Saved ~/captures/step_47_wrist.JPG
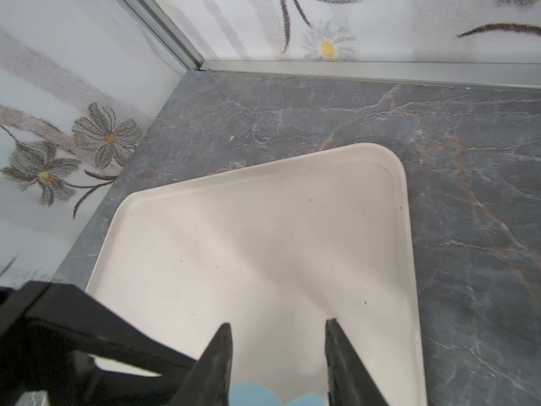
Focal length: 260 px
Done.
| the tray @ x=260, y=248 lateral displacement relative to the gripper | Left by 13 mm. |
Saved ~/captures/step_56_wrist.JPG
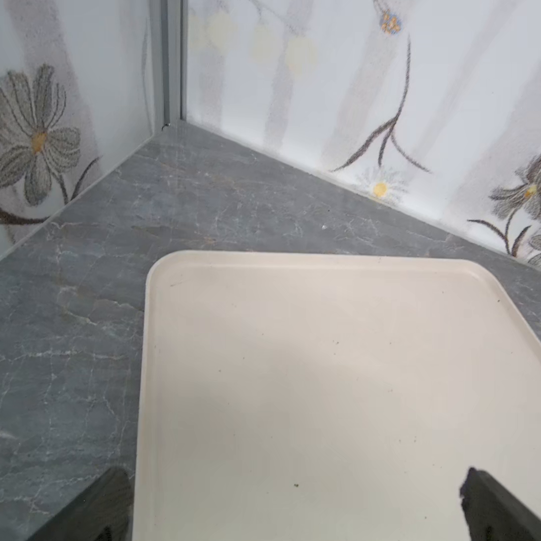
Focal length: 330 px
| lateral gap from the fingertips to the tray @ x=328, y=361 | Right by 26 mm. |
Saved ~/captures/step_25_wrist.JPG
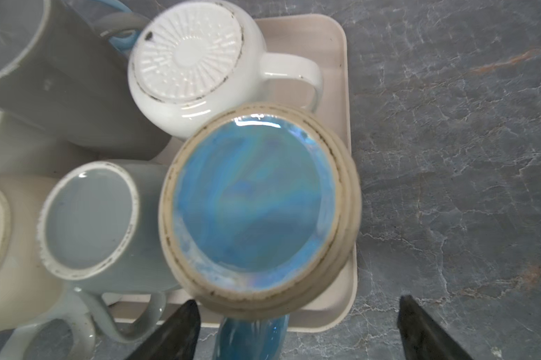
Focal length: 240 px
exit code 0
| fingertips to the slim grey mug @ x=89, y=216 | Left by 97 mm, up by 22 mm, forward by 31 mm. |
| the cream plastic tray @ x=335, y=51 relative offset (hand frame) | Right by 41 mm, up by 88 mm, forward by 202 mm. |
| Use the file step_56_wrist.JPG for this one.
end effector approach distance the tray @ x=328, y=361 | 163 mm. |
